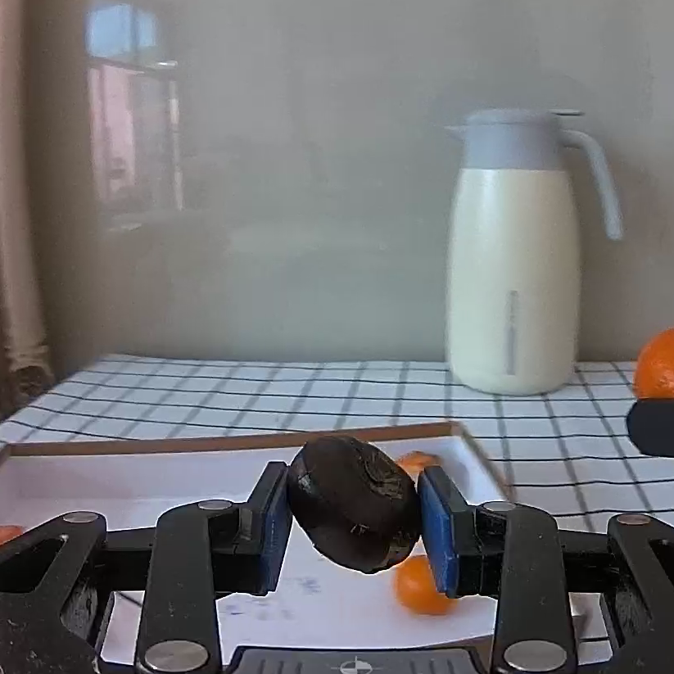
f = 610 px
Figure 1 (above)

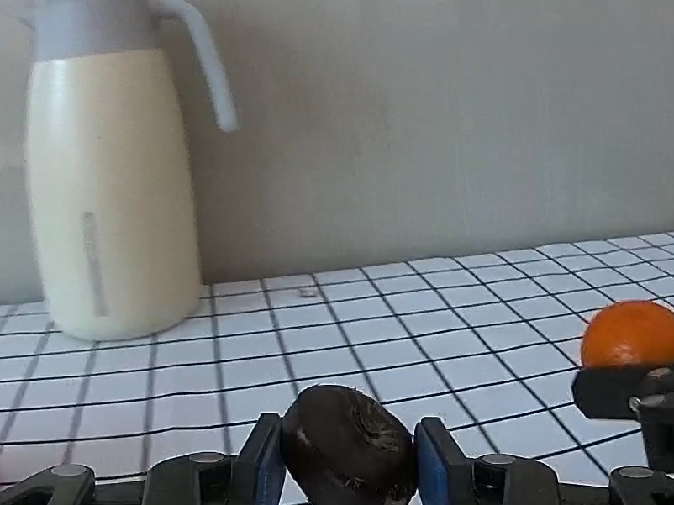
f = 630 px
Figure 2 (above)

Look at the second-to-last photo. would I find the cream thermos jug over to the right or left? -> right
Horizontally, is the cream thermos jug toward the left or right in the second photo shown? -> left
